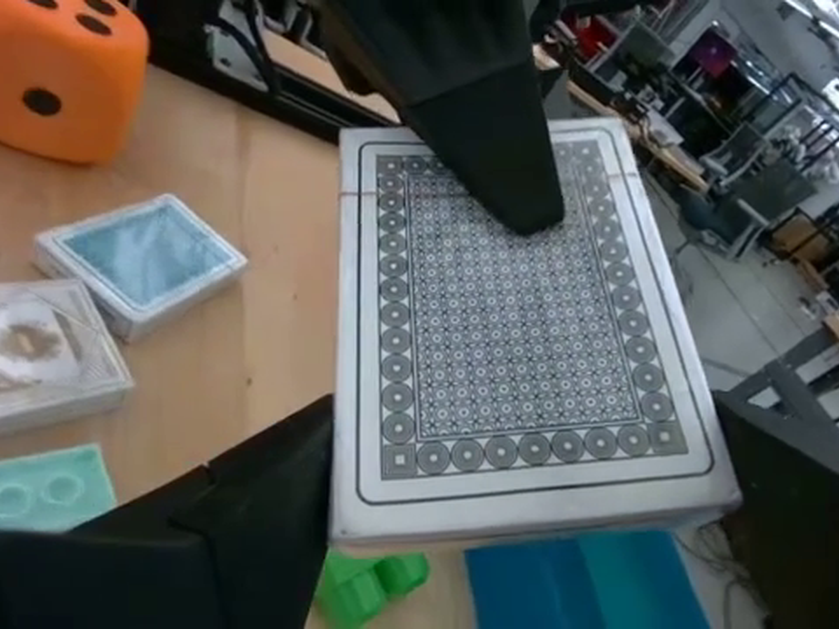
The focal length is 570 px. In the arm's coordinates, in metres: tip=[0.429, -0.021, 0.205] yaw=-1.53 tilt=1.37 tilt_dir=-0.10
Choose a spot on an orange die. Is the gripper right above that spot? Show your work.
Orange die: pixel (48, 55)
Where the gripper would land: (523, 412)
Gap right in the picture ≈ -0.202 m
Gap up in the picture ≈ 0.234 m
Picture right, in the arm's axes = (cos(yaw), sin(yaw)) = (cos(-1.53), sin(-1.53)) = (0.041, -0.999)
Picture up, in the arm's axes = (-sin(yaw), cos(yaw)) = (0.999, 0.041)
Move = gap right × picture right + gap up × picture up = -0.202 × (0.041, -0.999) + 0.234 × (0.999, 0.041) = (0.225, 0.211) m
Target = tip + move = (0.429, -0.021) + (0.225, 0.211) = (0.654, 0.190) m
Distance to move = √(0.225² + 0.211²) = 0.308 m
Lined up (within 0.02 m)? 0.308 ≥ 0.02, so no
